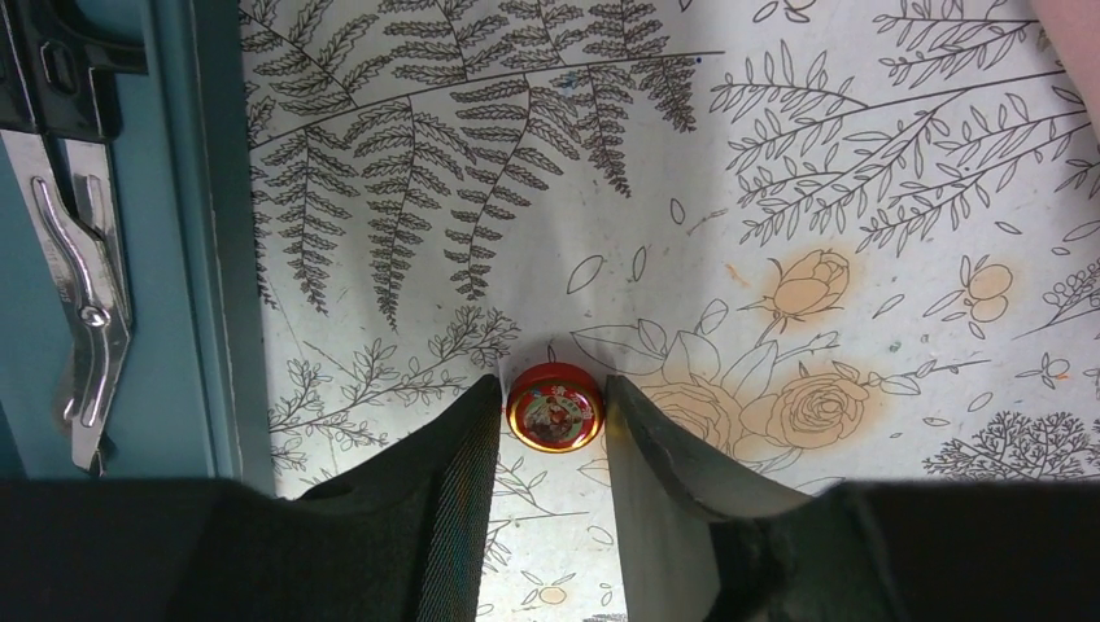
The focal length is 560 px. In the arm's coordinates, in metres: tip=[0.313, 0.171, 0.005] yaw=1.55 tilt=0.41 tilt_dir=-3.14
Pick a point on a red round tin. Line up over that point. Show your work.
Red round tin: at (555, 404)
Spot straight below the gripper: (552, 386)
Gap right in the picture ≈ 0.000 m
Gap up in the picture ≈ -0.004 m
Picture right, in the arm's axes = (cos(yaw), sin(yaw)) = (cos(1.55), sin(1.55)) = (0.021, 1.000)
Picture up, in the arm's axes = (-sin(yaw), cos(yaw)) = (-1.000, 0.021)
Move = gap right * picture right + gap up * picture up = 0.000 * (0.021, 1.000) + (-0.004) * (-1.000, 0.021) = (0.004, 0.000) m
Target = tip + move = (0.313, 0.171) + (0.004, 0.000) = (0.317, 0.171) m
Length of the move = sqrt(0.004^2 + 0.000^2) = 0.004 m
Already lined up (within 0.02 m)? 0.004 < 0.02, so yes
